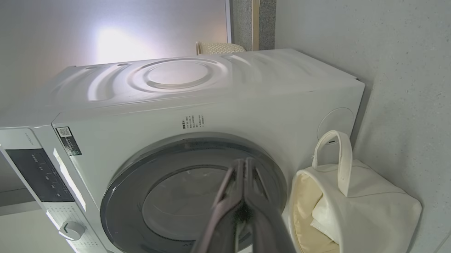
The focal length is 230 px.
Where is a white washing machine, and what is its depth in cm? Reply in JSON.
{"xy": [121, 142], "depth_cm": 47.7}
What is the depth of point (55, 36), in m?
1.088
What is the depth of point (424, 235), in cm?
49.0
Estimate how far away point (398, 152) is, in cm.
53.7
